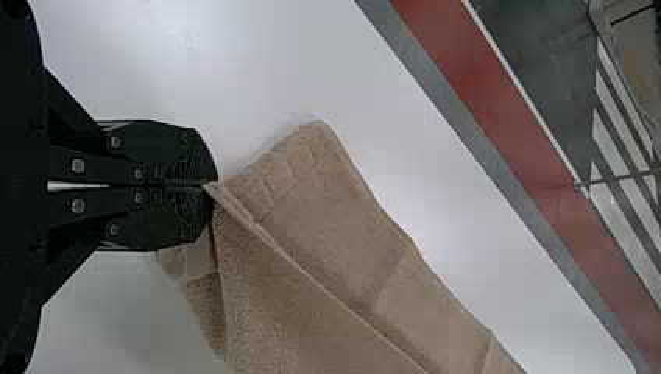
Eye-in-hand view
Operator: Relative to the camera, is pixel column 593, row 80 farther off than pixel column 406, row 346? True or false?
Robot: true
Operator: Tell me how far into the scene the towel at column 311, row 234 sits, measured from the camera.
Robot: 30.2 cm
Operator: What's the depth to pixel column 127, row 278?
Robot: 22.9 cm
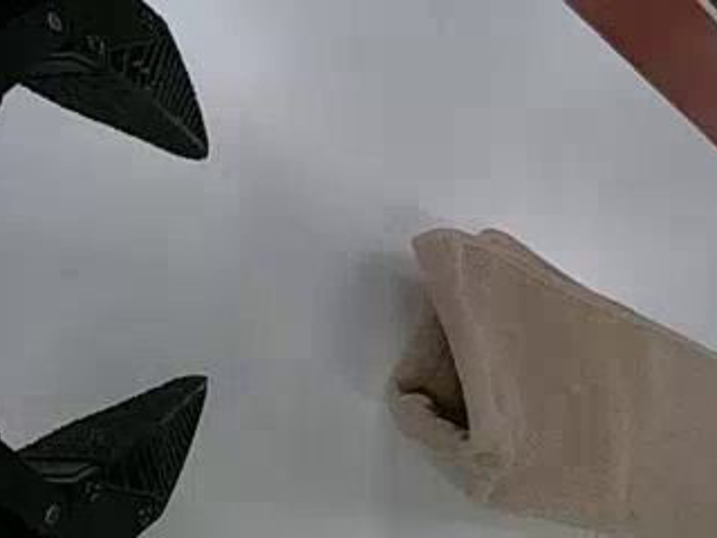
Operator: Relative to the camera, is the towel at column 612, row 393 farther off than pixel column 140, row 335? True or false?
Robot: true
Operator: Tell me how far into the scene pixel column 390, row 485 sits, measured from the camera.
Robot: 27.1 cm
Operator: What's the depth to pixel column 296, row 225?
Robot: 28.8 cm
